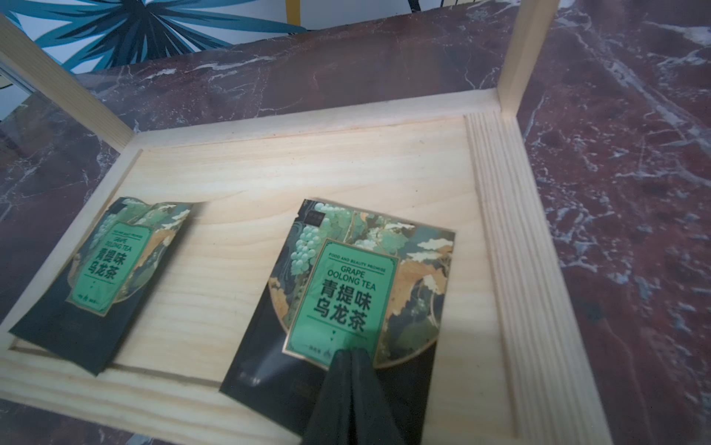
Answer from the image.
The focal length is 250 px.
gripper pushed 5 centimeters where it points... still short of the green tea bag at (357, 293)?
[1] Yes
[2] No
[2] No
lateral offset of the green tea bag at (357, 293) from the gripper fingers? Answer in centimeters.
right by 0.3 centimeters
